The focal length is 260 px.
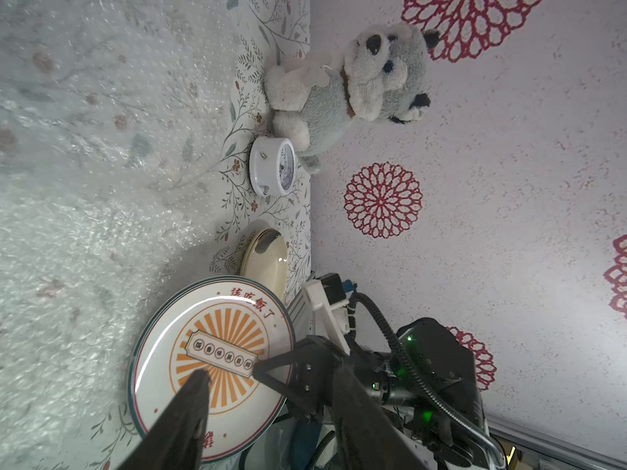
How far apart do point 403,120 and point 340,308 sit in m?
0.26

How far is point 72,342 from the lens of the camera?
0.579 ft

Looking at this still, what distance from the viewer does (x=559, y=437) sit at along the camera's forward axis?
705mm

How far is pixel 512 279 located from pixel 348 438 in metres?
0.69

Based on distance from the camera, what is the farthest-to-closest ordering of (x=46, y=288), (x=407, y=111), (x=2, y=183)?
(x=407, y=111) > (x=46, y=288) > (x=2, y=183)

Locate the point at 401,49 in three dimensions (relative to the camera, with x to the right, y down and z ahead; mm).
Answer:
(107, -218, 345)

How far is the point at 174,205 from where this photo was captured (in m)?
0.26

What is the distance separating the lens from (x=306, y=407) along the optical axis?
0.30 meters

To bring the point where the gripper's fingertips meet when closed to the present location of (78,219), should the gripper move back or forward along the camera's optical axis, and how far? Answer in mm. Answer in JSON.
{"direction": "forward", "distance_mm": 77}

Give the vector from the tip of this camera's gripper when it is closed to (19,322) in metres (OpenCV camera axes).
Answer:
(-0.176, 0.003, 0.051)

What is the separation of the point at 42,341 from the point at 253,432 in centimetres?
23.4

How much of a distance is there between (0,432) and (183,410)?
0.630ft

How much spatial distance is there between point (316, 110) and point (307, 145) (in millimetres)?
55

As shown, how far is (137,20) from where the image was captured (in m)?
0.20

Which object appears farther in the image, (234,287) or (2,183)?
(234,287)

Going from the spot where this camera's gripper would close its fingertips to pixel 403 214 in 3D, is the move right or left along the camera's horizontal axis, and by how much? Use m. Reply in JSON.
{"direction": "right", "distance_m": 0.222}

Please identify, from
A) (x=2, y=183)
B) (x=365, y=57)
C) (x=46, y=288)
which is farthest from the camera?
(x=365, y=57)

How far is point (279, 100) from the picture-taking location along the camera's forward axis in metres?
0.39

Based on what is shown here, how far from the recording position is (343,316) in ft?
1.10

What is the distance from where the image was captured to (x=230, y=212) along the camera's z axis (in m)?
0.36

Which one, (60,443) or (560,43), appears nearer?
(60,443)

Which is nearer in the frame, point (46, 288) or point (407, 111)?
point (46, 288)

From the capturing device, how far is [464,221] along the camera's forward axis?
0.63 metres

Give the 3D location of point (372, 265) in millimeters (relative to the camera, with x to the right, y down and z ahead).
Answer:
(150, 76, 738)

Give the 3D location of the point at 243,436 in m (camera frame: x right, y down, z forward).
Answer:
(-0.082, 0.215, 0.294)

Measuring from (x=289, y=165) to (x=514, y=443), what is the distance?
84.4 centimetres

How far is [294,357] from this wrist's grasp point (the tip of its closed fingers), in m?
0.23
